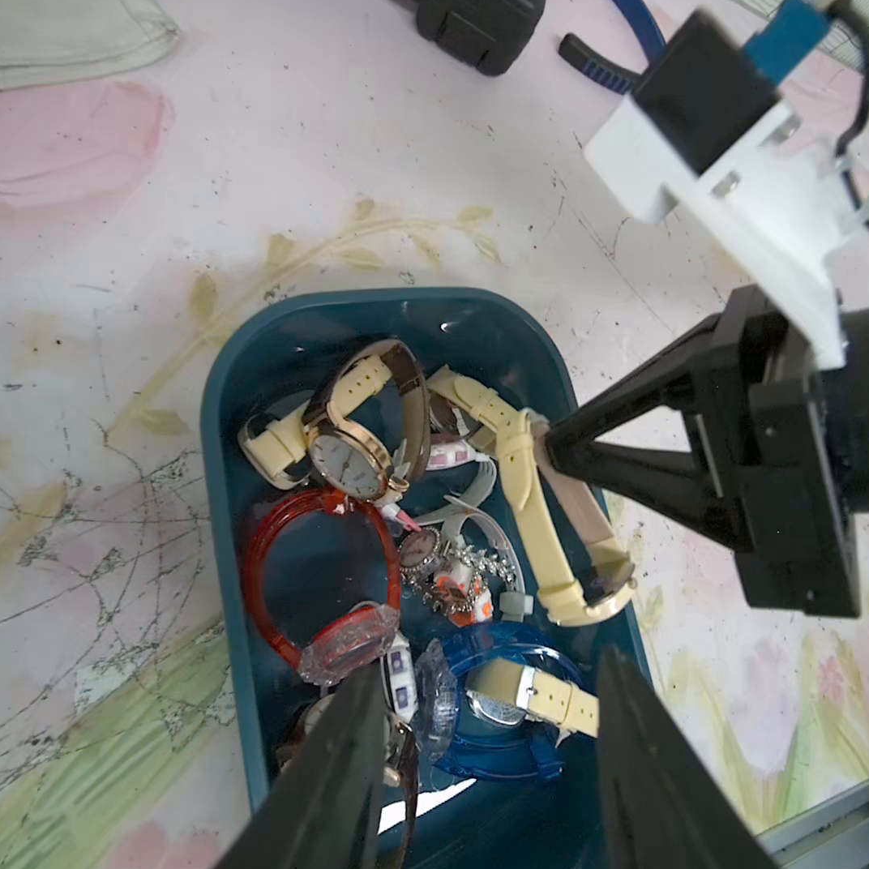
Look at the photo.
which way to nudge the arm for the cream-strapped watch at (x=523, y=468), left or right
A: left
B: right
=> B
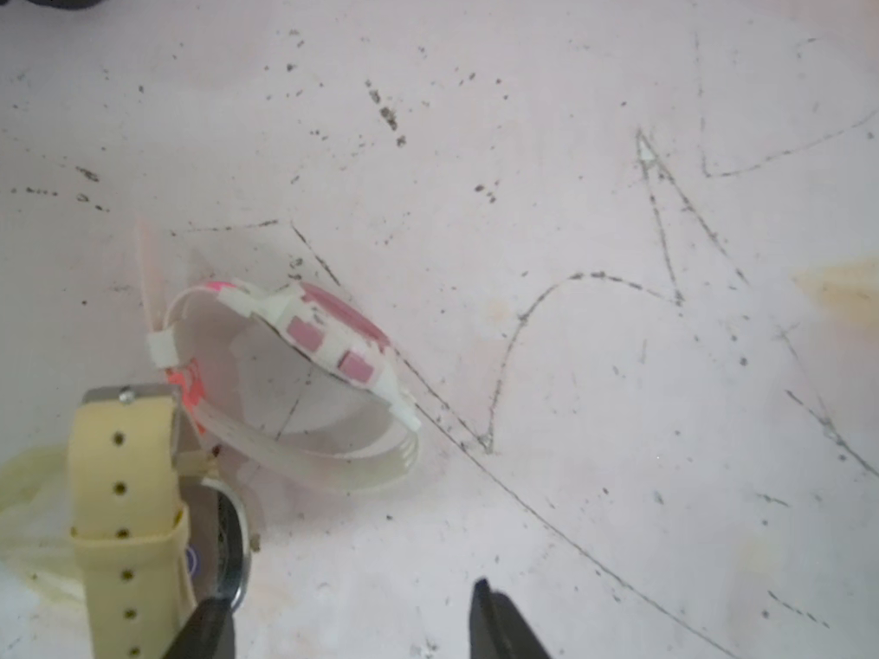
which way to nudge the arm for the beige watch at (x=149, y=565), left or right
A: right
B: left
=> B
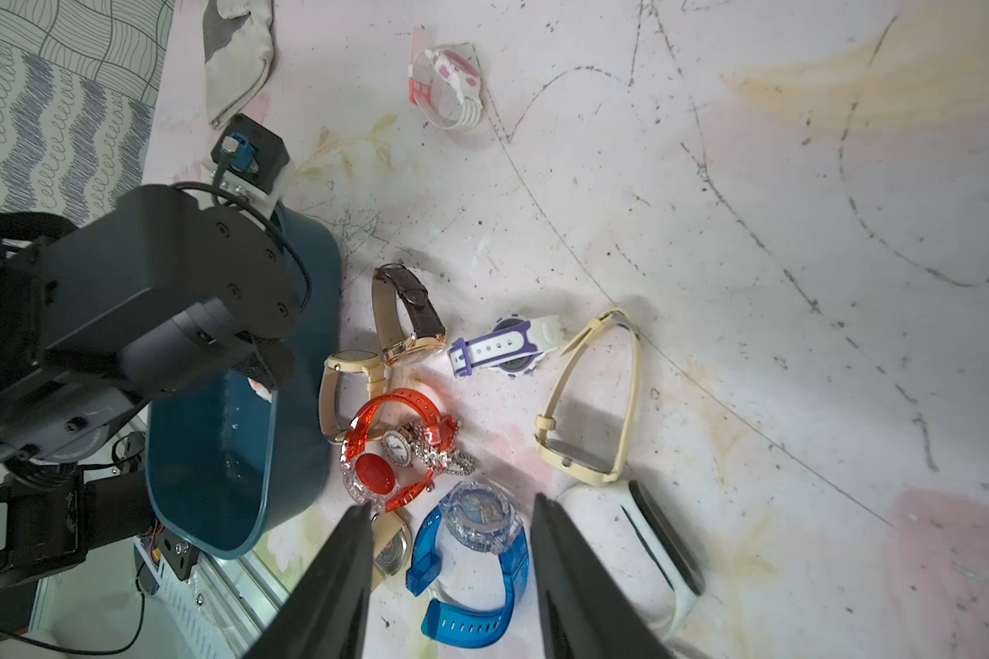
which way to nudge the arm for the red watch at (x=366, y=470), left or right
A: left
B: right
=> A
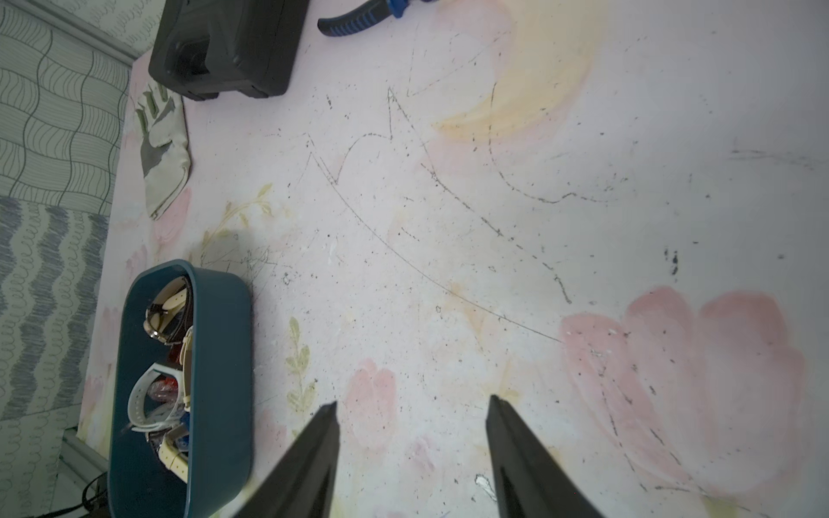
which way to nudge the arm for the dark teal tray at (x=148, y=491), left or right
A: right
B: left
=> B
